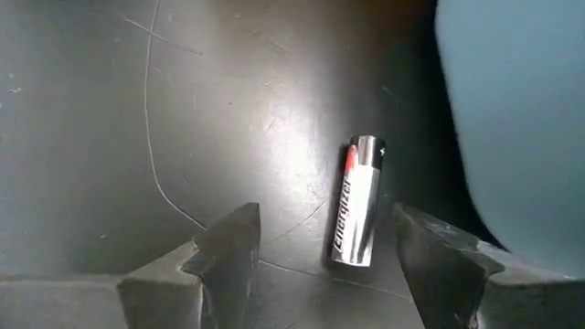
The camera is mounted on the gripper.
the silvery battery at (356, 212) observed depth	117mm
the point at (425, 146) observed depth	141mm
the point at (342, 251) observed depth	115mm
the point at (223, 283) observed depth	73mm
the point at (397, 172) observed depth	135mm
